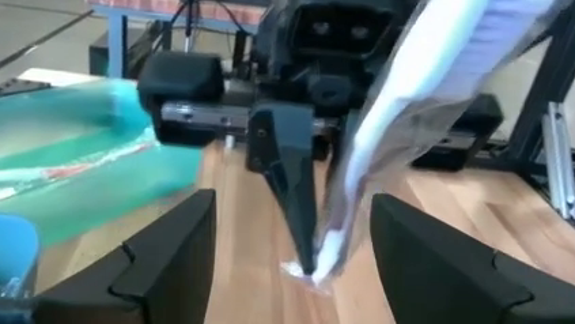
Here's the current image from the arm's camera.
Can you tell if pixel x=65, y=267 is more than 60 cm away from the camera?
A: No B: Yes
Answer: A
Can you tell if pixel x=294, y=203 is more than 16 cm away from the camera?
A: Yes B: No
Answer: A
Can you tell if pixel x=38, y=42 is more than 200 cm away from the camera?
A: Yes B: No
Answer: A
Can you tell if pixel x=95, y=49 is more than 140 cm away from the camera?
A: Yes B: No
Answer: A
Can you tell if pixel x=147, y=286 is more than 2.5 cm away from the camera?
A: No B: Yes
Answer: B
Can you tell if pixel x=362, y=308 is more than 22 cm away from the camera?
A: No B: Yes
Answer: B
